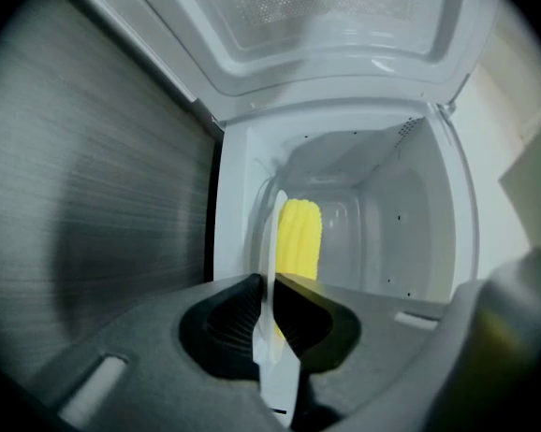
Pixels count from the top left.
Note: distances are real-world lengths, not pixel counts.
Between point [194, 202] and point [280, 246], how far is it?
About 0.091 m, straight-line.
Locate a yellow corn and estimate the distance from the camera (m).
[299, 239], 0.137 m
